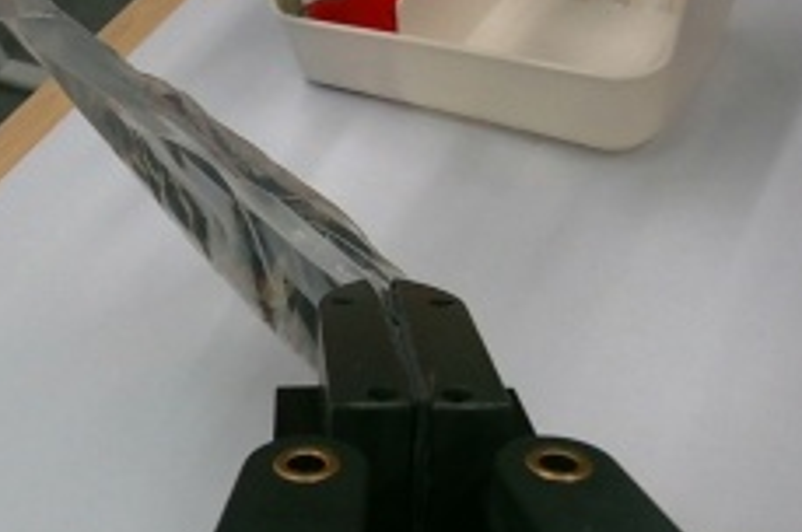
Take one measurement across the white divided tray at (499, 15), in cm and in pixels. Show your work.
True size ≈ 22.0 cm
Edge pixels: (295, 56), (712, 56)
Size in pixels = 712 − 295 = 417 px
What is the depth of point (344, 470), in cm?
7.8
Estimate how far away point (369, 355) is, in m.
0.10
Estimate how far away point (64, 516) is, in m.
0.33
